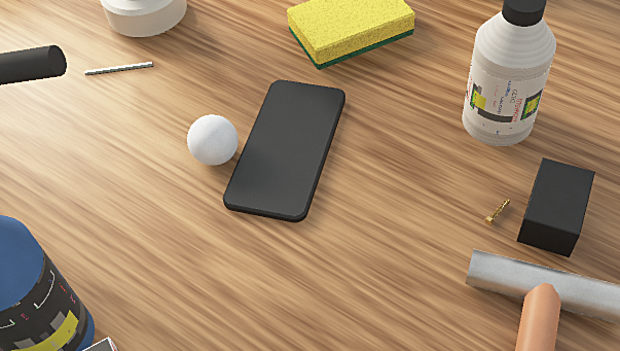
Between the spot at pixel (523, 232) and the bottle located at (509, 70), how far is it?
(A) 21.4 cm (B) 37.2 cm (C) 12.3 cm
(C) 12.3 cm
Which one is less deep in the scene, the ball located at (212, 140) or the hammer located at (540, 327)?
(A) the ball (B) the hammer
(B) the hammer
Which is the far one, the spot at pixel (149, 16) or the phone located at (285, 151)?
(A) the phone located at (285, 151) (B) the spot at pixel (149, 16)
(B) the spot at pixel (149, 16)
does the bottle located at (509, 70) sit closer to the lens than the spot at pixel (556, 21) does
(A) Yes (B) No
(A) Yes
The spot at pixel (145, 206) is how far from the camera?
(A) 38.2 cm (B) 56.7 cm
(B) 56.7 cm
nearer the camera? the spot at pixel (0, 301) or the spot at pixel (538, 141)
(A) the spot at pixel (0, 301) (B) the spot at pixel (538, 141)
(A) the spot at pixel (0, 301)
